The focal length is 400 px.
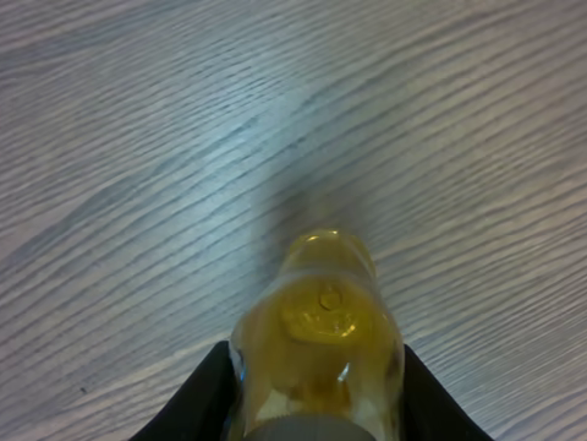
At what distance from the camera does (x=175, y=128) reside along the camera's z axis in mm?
263

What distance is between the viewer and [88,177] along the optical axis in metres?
0.265

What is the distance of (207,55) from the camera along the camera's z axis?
0.258 m

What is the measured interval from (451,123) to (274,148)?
12.3 cm

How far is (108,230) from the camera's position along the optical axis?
269mm

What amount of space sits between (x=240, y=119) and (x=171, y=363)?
0.565 ft

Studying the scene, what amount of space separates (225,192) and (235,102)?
0.195 feet

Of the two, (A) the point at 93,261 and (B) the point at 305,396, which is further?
(A) the point at 93,261

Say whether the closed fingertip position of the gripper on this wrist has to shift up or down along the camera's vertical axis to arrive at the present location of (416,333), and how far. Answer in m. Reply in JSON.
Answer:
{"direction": "down", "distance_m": 0.048}

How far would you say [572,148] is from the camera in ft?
0.877

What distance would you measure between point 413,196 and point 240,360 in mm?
214

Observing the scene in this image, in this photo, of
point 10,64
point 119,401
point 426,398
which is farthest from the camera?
point 119,401

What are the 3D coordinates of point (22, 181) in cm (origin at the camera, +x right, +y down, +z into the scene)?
(-17.2, -2.5, 26.5)

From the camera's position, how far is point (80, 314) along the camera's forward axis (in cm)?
27.5

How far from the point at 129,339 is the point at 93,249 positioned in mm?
65

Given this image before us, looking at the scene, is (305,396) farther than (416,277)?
No

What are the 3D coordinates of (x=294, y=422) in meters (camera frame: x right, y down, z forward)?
(0.000, 0.034, 0.066)

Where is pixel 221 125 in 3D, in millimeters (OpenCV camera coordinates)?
(-46, -62, 263)

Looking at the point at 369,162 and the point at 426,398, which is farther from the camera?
the point at 369,162

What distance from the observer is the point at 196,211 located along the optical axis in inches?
10.58

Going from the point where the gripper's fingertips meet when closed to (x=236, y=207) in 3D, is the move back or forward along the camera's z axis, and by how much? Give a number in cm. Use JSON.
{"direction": "forward", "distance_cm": 17.4}

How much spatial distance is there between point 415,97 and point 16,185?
265 mm

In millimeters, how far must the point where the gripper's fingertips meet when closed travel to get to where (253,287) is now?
184

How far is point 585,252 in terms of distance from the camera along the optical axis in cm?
27.6

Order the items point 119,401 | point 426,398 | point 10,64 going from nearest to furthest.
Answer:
point 426,398
point 10,64
point 119,401

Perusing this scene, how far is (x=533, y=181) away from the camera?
0.269 meters

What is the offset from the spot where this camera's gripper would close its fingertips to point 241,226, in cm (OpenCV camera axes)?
(-4.2, -3.1, 17.6)
